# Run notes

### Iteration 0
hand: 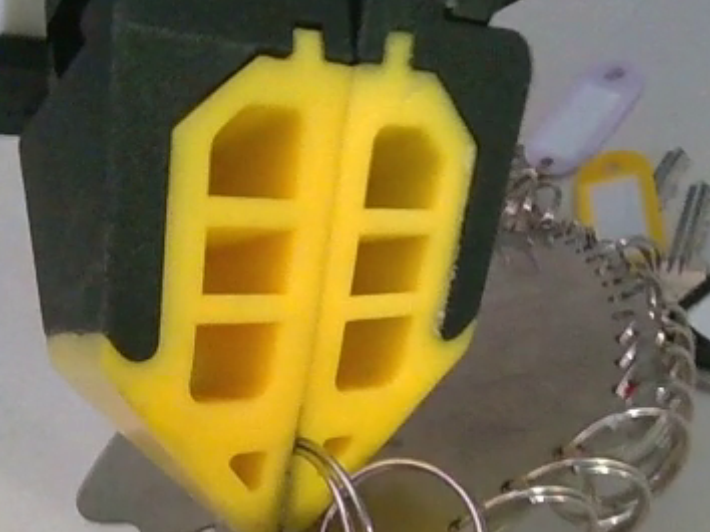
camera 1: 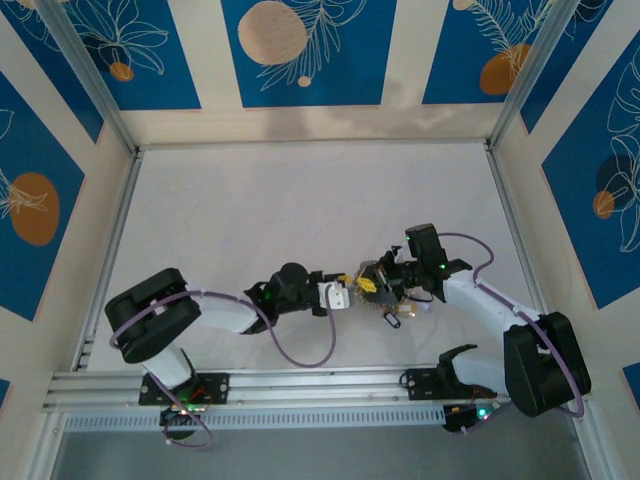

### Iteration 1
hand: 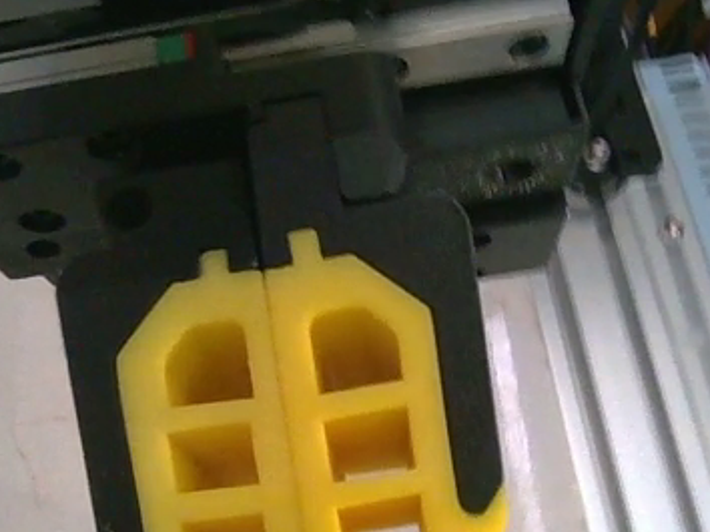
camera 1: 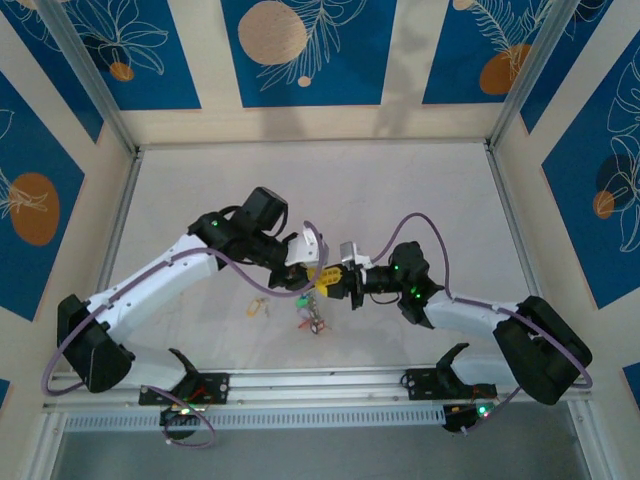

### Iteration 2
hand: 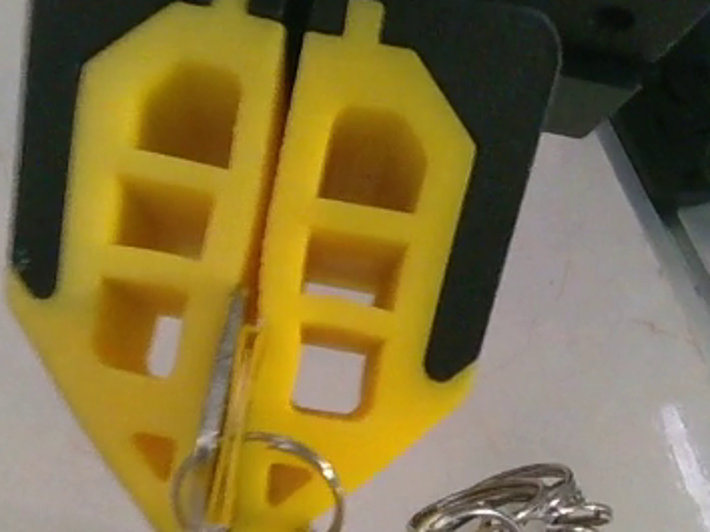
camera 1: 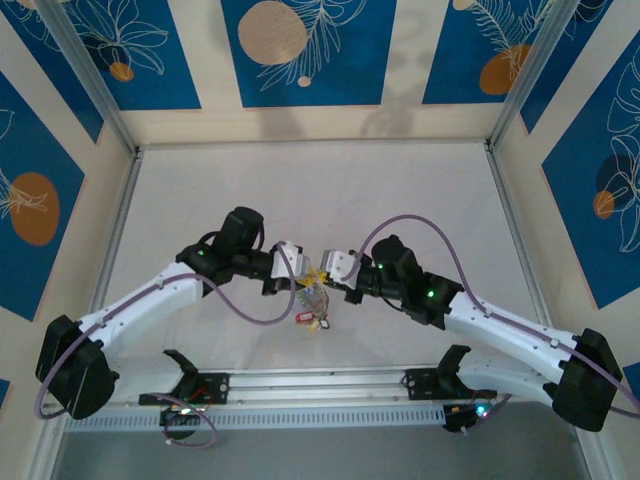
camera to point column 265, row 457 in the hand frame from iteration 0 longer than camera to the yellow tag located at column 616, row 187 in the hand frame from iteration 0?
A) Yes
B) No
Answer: B
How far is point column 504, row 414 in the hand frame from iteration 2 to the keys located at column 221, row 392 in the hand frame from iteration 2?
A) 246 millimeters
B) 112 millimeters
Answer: A
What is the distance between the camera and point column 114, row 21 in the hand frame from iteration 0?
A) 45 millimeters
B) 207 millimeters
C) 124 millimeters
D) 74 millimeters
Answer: D
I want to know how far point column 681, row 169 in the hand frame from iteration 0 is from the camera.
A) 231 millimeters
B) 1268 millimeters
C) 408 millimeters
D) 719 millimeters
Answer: A
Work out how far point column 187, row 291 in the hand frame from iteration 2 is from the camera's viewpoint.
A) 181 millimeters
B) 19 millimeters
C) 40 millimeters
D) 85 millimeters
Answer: D
